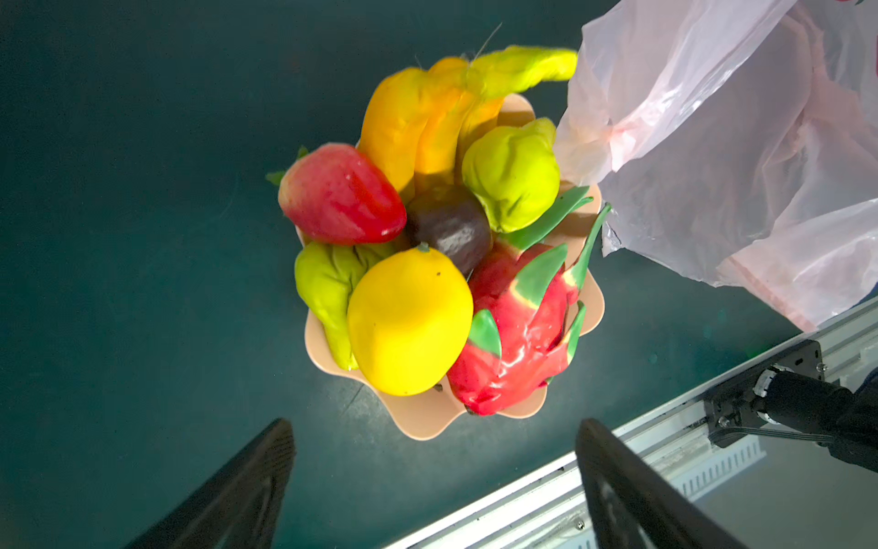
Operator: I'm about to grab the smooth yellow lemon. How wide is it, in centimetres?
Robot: 7.3 centimeters
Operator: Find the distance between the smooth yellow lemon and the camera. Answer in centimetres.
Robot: 15.3 centimeters
